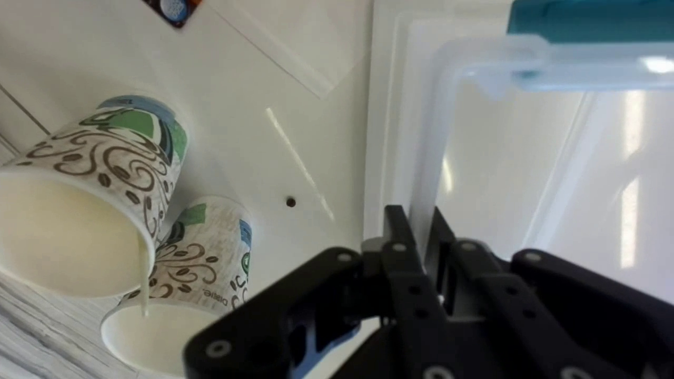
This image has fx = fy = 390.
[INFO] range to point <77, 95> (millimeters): 260
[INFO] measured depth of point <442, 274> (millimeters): 135
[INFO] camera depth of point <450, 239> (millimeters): 135
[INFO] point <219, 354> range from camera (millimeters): 82
